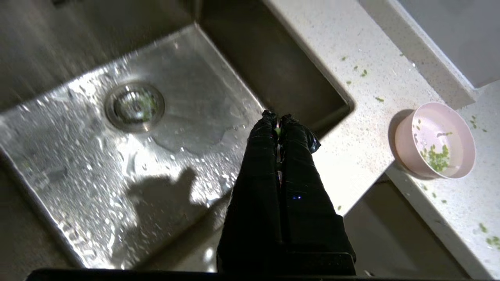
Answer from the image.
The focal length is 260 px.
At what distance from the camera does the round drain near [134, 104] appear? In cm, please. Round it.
52 centimeters.
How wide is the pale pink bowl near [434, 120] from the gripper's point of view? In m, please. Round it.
0.12 meters.
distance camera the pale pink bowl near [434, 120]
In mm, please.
414 millimeters.
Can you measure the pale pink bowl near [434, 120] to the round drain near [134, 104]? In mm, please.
550 millimeters.
